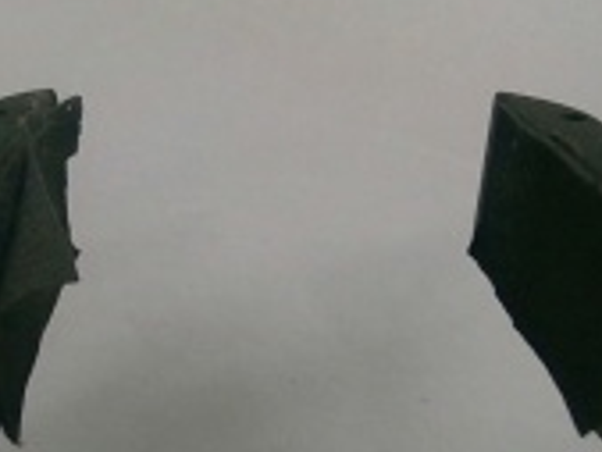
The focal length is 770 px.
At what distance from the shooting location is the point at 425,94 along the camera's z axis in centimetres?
19.6

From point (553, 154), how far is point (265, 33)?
122mm

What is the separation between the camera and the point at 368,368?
14.7cm

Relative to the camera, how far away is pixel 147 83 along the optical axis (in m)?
0.186

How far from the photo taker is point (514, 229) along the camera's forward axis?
104 millimetres

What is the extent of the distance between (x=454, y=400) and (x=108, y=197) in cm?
8.1

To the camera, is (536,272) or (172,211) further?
(172,211)

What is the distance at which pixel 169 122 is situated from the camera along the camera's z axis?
0.178 meters

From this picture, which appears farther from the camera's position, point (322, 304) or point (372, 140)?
point (372, 140)

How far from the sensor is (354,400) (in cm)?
14.2

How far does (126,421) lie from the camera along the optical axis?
0.133 m

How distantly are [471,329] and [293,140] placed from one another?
5.9 cm

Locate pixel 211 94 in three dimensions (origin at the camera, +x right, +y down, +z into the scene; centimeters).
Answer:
(-2.2, -3.2, 18.6)

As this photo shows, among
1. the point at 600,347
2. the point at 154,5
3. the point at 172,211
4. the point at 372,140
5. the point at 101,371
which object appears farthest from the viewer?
the point at 154,5

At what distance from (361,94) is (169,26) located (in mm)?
54

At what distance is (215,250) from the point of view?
0.518ft

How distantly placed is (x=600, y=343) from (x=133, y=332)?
0.086 metres

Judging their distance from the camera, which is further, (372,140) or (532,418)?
(372,140)

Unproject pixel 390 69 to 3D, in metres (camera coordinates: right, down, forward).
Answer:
(0.023, -0.040, 0.200)

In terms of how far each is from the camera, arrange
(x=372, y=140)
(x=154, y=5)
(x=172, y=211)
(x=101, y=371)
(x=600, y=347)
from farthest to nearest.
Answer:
(x=154, y=5) > (x=372, y=140) > (x=172, y=211) > (x=101, y=371) > (x=600, y=347)

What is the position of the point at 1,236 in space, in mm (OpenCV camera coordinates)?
(-33, 1, 82)

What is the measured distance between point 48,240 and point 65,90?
0.098 metres

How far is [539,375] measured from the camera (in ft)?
0.496
